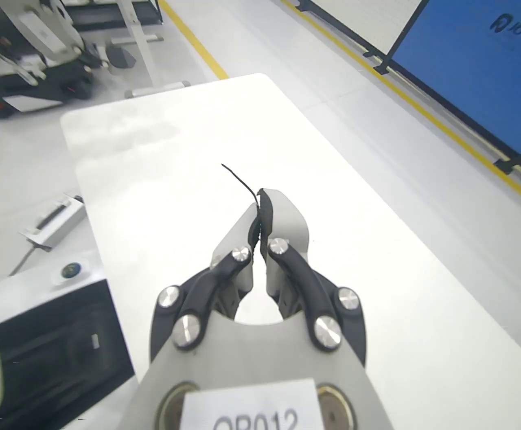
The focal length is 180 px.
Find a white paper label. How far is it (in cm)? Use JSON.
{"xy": [288, 405], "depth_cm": 4.3}
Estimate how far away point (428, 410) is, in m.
0.294
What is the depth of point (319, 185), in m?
0.443
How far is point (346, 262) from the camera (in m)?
0.376
